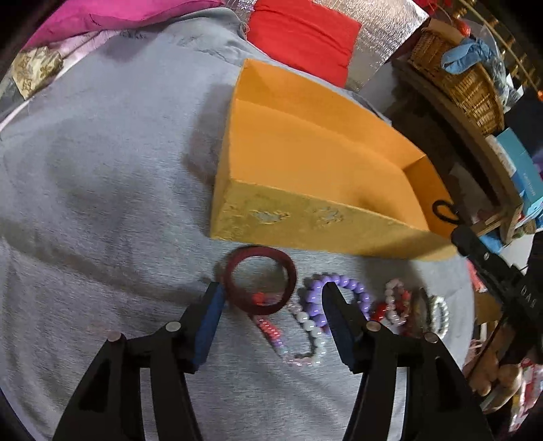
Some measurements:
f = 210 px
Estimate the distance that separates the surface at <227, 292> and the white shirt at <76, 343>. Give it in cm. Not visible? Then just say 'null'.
null
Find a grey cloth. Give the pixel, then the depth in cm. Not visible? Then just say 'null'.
<102, 204>, 10.5 cm
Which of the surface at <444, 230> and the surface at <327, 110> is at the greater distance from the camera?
The surface at <444, 230>.
